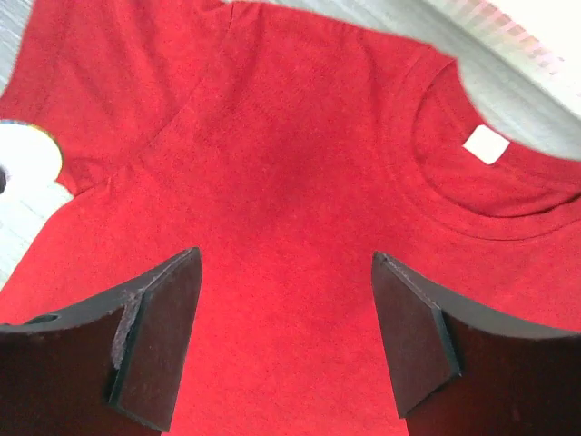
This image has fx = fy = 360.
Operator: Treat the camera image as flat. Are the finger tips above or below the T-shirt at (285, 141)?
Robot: below
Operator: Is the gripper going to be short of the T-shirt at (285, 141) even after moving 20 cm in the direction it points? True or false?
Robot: false
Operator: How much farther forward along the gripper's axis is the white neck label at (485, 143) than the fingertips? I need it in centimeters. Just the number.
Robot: 14.0
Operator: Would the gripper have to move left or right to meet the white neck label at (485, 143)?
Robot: right
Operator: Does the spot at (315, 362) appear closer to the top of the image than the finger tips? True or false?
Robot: false
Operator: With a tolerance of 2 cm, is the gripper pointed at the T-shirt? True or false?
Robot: false
